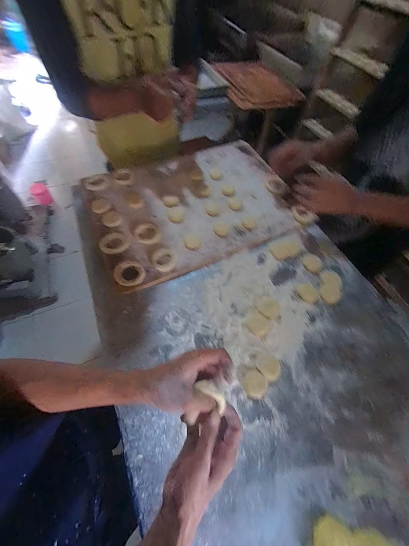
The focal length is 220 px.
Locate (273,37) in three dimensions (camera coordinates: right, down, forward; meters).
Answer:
(0.555, -1.899, 1.754)

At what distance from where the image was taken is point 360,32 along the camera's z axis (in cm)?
132.6

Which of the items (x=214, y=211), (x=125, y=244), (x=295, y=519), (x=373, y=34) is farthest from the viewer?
(x=373, y=34)

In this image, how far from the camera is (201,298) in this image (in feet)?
1.638

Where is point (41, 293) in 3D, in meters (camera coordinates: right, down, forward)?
(-1.061, 0.131, 1.416)

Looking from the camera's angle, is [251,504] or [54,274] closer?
[251,504]

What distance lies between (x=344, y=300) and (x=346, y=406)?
0.748 ft

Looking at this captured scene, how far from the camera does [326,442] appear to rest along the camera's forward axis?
373 mm

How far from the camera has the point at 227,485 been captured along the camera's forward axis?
0.336 metres

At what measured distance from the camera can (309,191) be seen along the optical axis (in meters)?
0.552

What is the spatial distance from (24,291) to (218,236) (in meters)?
1.368

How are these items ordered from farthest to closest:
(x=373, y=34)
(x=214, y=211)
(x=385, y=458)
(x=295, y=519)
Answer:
(x=373, y=34) → (x=214, y=211) → (x=385, y=458) → (x=295, y=519)

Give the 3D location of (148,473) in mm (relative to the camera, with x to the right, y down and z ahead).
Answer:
(-86, 308, 335)

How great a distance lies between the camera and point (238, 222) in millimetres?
622

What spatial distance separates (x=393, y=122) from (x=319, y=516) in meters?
0.836

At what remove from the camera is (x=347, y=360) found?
0.449 meters

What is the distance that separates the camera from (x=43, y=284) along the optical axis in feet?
4.747

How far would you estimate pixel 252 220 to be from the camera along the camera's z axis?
63.2cm

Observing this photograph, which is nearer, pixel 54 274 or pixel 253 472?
pixel 253 472

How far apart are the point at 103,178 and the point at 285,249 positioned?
1.903 feet

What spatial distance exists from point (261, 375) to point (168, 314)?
0.224m

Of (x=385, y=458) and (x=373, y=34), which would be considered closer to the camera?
(x=385, y=458)

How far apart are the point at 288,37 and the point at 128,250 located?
7.821 feet
